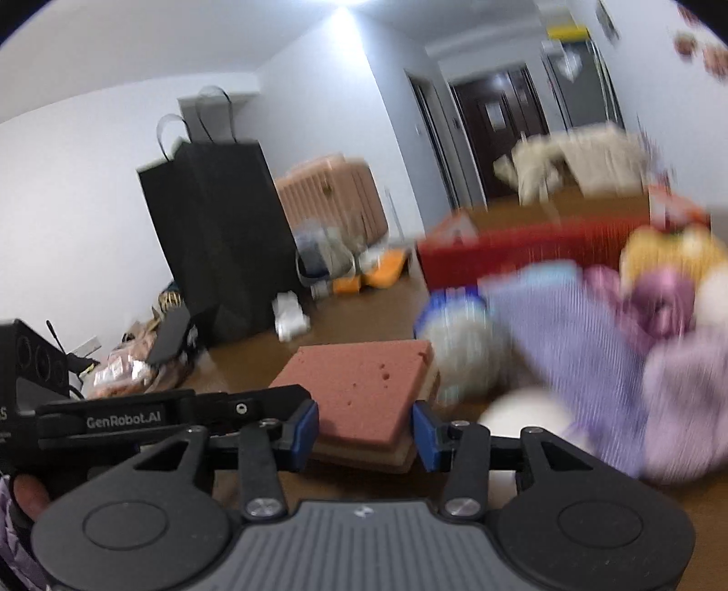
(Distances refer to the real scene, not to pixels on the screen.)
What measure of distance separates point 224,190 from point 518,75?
4747mm

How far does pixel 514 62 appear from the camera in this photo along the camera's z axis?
3119 mm

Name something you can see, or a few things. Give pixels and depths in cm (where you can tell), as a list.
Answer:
- red cardboard box (523,255): 30.6 cm
- lilac fluffy cloth (683,391)
- black paper bag (219,237): 44.5 cm
- purple knitted cloth (578,328): 15.1 cm
- pink suitcase (332,200): 69.3 cm
- white ball (523,418): 17.6 cm

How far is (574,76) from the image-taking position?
1824 mm

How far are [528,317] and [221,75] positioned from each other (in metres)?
3.848

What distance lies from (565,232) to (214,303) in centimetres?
48.7

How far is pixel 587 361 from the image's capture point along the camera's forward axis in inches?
5.32

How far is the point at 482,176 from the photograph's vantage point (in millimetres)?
4277

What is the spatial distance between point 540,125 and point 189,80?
13.790ft

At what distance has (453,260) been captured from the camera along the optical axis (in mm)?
353

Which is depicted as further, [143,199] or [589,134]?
[143,199]

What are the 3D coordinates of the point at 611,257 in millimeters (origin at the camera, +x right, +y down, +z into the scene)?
(232, -67, 254)

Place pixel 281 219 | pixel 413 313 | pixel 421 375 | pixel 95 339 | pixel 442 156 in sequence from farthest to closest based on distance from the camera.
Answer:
1. pixel 442 156
2. pixel 95 339
3. pixel 281 219
4. pixel 413 313
5. pixel 421 375

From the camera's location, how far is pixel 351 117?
2.650 meters

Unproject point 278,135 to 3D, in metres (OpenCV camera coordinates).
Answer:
(-0.931, -2.049, 3.099)

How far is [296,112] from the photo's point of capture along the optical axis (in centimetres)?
285.6

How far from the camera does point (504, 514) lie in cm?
5.0

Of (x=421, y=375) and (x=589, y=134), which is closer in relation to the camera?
(x=421, y=375)
